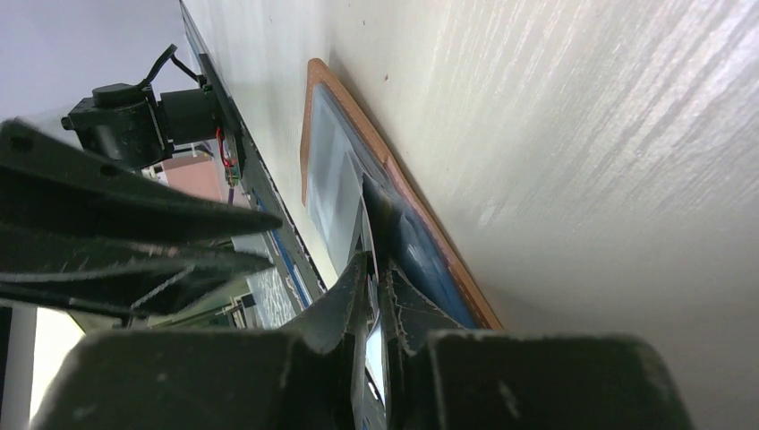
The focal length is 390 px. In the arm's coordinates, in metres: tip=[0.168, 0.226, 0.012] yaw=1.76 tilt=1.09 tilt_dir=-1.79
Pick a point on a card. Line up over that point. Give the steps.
Card: pixel (364, 215)
Going straight down, the gripper lands at: (395, 252)
Offset right in the picture ~ -0.008 m
Offset up in the picture ~ 0.016 m
Picture right, in the arm's axes = (cos(yaw), sin(yaw)) = (cos(1.76), sin(1.76)) = (-0.188, 0.982)
Picture up, in the arm's axes = (-sin(yaw), cos(yaw)) = (-0.982, -0.188)
Move = offset right * picture right + offset up * picture up = -0.008 * (-0.188, 0.982) + 0.016 * (-0.982, -0.188) = (-0.014, -0.011) m
Goal = tip + move = (0.168, 0.226) + (-0.014, -0.011) = (0.154, 0.215) m
Length of the move = sqrt((-0.014)**2 + (-0.011)**2) = 0.018 m
Lined up before moving (within 0.02 m)? 0.018 < 0.02, so yes
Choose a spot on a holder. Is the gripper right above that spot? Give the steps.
Holder: pixel (421, 215)
Going straight down, the gripper lands at: (395, 252)
Offset right in the picture ~ 0.018 m
Offset up in the picture ~ 0.027 m
Picture right, in the arm's axes = (cos(yaw), sin(yaw)) = (cos(1.76), sin(1.76)) = (-0.188, 0.982)
Picture up, in the arm's axes = (-sin(yaw), cos(yaw)) = (-0.982, -0.188)
Move = offset right * picture right + offset up * picture up = 0.018 * (-0.188, 0.982) + 0.027 * (-0.982, -0.188) = (-0.030, 0.013) m
Goal = tip + move = (0.168, 0.226) + (-0.030, 0.013) = (0.138, 0.239) m
Length of the move = sqrt((-0.030)**2 + 0.013**2) = 0.033 m
Lined up (within 0.02 m)? 0.033 >= 0.02, so no
